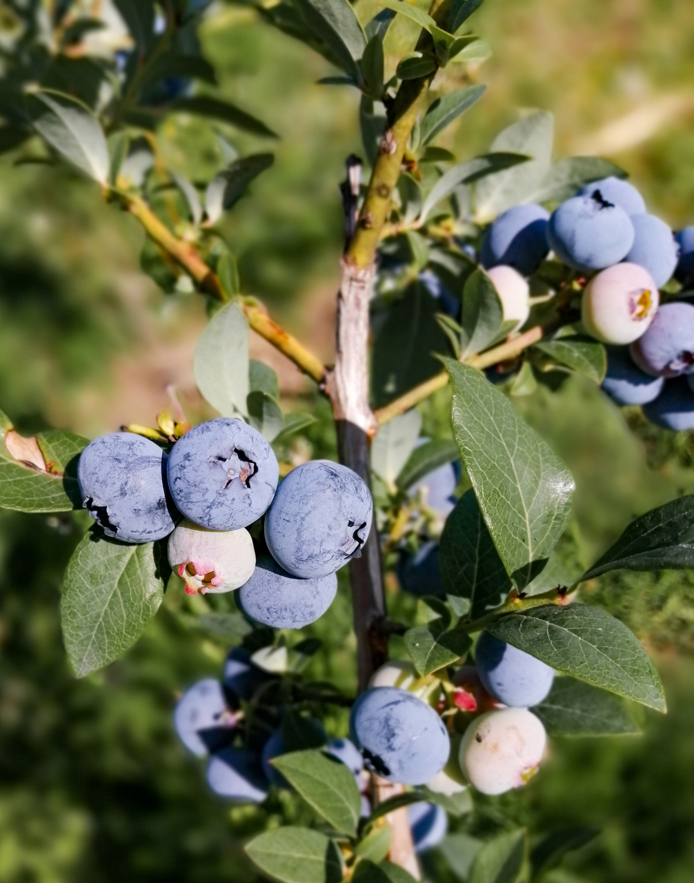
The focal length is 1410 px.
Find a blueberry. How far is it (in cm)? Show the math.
Pixel: (318, 519)
Edge pixels: (290, 573), (344, 466)
Size in the image = √((344 − 290)² + (573 − 466)²) = 120 px
Real size ≈ 1.6 cm
Depth = focal length × real size ÷ size in the image = 1410 × 1.6 ÷ 120 = 18.8 cm
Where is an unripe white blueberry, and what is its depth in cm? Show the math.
Pixel: (502, 750)
Edge pixels: (469, 781), (536, 717)
Size in the image = √((536 − 469)² + (781 − 717)²) = 93 px
Real size ≈ 1.4 cm
Depth = focal length × real size ÷ size in the image = 1410 × 1.4 ÷ 93 = 21.2 cm
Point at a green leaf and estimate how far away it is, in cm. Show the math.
Pixel: (508, 474)
Edge pixels: (459, 363), (544, 559)
Size in the image = √((544 − 459)² + (559 − 363)²) = 214 px
Real size ≈ 3.0 cm
Depth = focal length × real size ÷ size in the image = 1410 × 3.0 ÷ 214 = 19.8 cm
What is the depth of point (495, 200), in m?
0.259
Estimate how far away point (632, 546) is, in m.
0.197
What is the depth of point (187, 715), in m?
0.255
